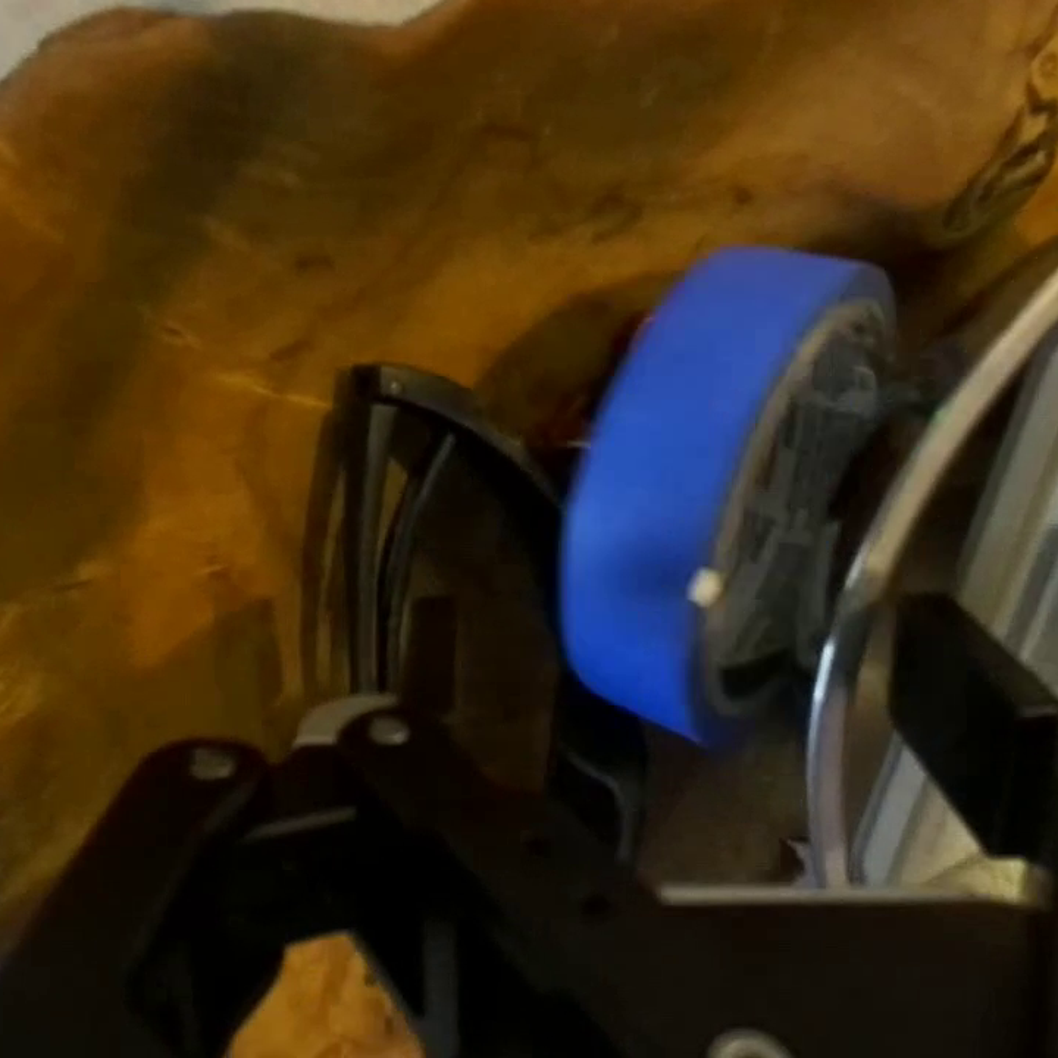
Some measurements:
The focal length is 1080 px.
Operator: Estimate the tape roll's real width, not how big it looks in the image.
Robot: About 1.7 inches
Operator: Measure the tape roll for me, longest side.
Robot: About 3.3 inches
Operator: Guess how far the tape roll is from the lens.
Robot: About 6.5 inches
